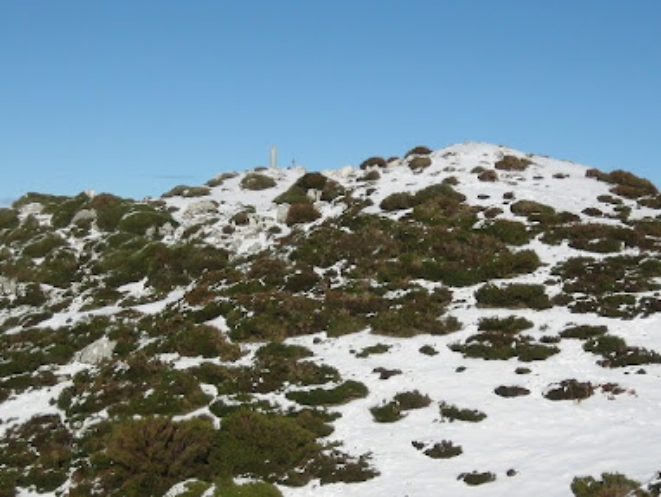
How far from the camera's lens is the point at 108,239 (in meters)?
43.9

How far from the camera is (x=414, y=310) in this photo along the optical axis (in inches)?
1053

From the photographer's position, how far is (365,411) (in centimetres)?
2024

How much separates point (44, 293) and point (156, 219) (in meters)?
9.63

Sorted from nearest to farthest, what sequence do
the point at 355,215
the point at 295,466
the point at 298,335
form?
the point at 295,466, the point at 298,335, the point at 355,215

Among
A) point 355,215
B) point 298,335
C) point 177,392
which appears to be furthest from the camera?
point 355,215

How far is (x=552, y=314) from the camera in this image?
25.4 meters

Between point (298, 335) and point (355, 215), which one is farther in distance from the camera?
point (355, 215)

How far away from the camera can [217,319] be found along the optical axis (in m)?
29.0

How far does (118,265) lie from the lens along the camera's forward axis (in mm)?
39604

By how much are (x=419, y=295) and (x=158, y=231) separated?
876 inches

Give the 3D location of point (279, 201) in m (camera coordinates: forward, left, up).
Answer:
(46.16, 3.28, 3.01)

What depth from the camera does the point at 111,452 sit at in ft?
59.6

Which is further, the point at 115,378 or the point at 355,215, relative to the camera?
the point at 355,215

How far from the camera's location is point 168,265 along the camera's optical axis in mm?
38318

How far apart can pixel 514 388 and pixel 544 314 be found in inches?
260

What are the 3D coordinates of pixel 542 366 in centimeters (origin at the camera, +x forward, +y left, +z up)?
(2147, -668, -371)

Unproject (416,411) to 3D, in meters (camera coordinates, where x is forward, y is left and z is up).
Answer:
(19.71, -2.46, -4.68)

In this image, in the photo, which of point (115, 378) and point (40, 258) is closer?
point (115, 378)

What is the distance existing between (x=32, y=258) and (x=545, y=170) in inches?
1294

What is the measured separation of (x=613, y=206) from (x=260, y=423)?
85.3 ft

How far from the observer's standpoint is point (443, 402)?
19.8 meters

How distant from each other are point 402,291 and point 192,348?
8806 mm
